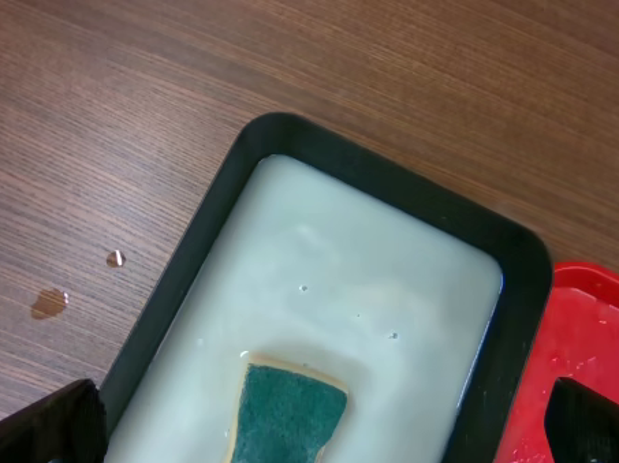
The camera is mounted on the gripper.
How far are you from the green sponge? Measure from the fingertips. About 16.1 centimetres.
